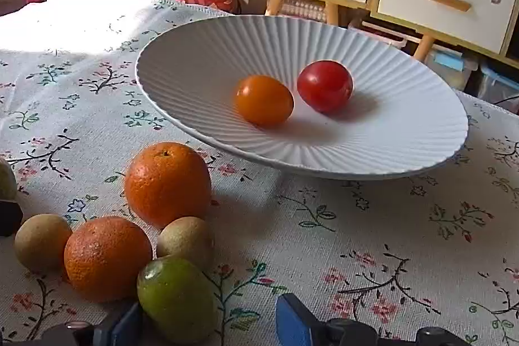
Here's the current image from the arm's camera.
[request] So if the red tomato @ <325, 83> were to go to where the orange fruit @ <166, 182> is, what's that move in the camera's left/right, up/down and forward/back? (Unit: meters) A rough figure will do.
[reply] 0.10 meters to the left; 0.07 meters down; 0.08 meters back
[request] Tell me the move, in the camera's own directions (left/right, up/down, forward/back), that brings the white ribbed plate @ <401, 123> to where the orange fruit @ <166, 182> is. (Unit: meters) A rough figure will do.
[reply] 0.14 meters to the left; 0.04 meters down; 0.06 meters back
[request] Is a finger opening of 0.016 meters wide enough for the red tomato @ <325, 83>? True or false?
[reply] False
